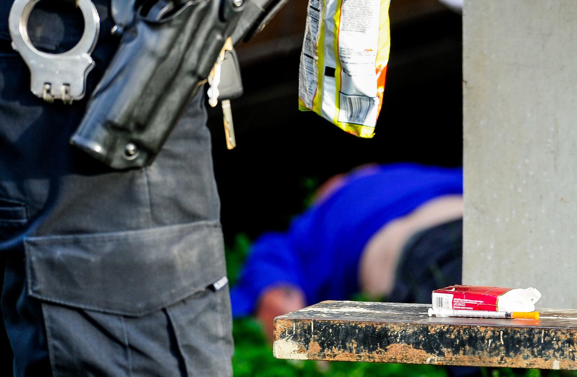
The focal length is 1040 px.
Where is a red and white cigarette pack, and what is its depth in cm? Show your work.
Location: (484, 299)
Edge pixels: (432, 298), (540, 298)
Span in pixels = 540 - 432 = 108 px
Actual span ~ 8.9 cm
Depth = focal length * actual span / span in pixels = 1040 * 8.9 / 108 = 85.7 cm
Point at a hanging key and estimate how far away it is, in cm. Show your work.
Location: (229, 92)
Edge pixels: (228, 148), (230, 50)
Span in pixels = sqrt((230 - 228)**2 + (148 - 50)**2) = 98 px
Actual span ~ 8.6 cm
Depth = focal length * actual span / span in pixels = 1040 * 8.6 / 98 = 91.3 cm
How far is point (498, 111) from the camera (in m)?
1.019
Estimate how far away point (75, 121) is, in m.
0.844
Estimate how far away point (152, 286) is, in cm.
84.2
